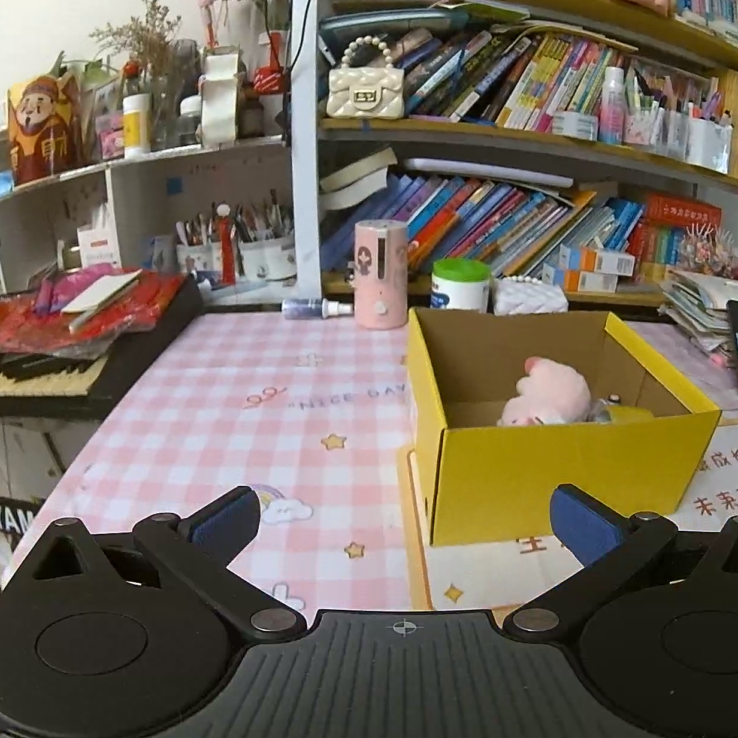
**Question:** will need to grip the pink humidifier, how wide is it
[A] 23 cm [B] 5 cm [C] 8 cm [D] 14 cm
**Answer:** [C]

**Question:** Which object has the greater depth, the quilted white pouch near (360, 93) or the yellow cardboard box?
[A] the yellow cardboard box [B] the quilted white pouch
**Answer:** [B]

**Question:** Could you tell me how far apart the yellow cardboard box near (489, 480) and the pink humidifier near (380, 260) really are?
[A] 44 cm [B] 68 cm
**Answer:** [A]

**Question:** What's the end-to-end length of the pink humidifier?
[A] 8 cm [B] 17 cm [C] 36 cm [D] 77 cm
**Answer:** [B]

**Question:** Depth reading at the pink humidifier?
[A] 142 cm [B] 65 cm
**Answer:** [B]

